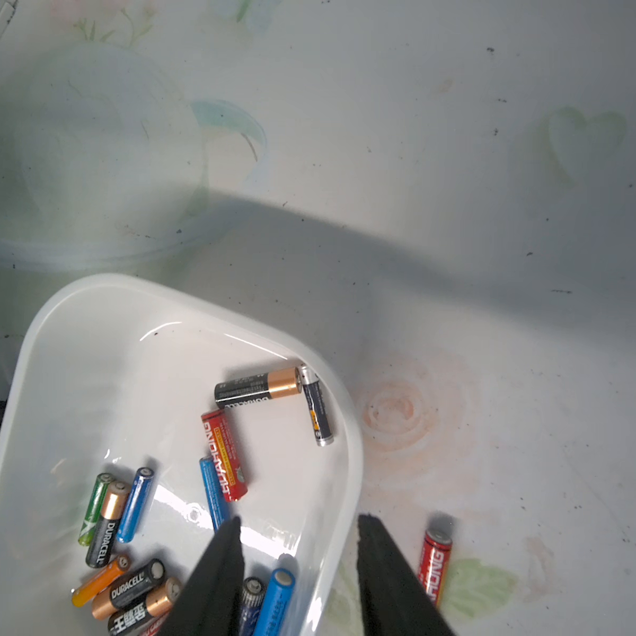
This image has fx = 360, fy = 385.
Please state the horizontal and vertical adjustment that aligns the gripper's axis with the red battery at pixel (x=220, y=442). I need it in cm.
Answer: left: 3.9 centimeters, then down: 6.0 centimeters
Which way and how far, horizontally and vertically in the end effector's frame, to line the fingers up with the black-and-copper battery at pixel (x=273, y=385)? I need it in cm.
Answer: left: 0.9 centimeters, then down: 2.9 centimeters
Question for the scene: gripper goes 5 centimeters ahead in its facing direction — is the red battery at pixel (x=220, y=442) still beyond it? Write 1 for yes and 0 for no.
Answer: 1
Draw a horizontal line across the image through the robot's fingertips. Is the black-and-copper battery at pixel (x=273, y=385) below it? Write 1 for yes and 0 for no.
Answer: 0
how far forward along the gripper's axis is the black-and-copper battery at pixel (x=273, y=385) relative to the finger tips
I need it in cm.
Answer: around 10.2 centimeters
